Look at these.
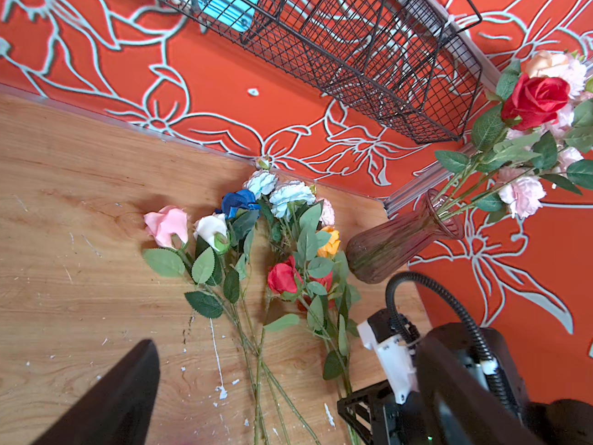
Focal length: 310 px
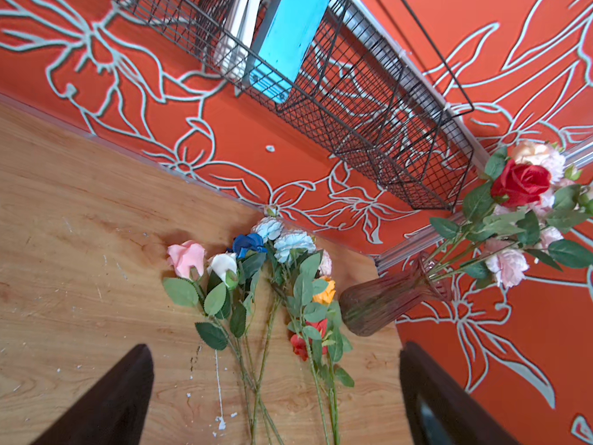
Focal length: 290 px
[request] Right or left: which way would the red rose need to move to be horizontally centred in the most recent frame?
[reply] left
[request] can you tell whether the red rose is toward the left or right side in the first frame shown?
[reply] right
